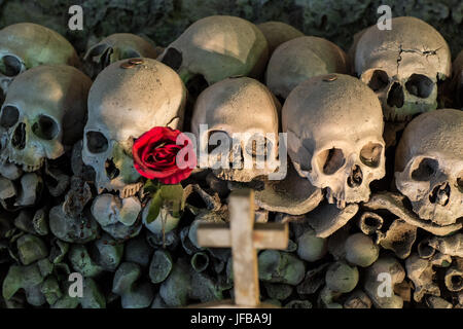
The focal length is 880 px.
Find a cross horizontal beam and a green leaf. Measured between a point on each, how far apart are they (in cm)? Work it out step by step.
Cross horizontal beam: pixel (258, 235), depth ≈ 102.1 cm
Green leaf: pixel (166, 200), depth ≈ 129.6 cm
Offset across the image ≈ 13.2 cm
Depth offset = 129.6 − 102.1 = 27.5 cm
Total distance = √(offset across the image² + depth offset²) = √(13.2² + 27.5²) = 30.5 cm
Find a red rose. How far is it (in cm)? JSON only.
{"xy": [164, 155], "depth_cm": 119.0}
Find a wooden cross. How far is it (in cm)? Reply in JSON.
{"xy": [244, 245], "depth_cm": 102.8}
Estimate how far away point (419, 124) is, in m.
1.272
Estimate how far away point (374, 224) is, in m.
1.301
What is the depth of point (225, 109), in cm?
127.8
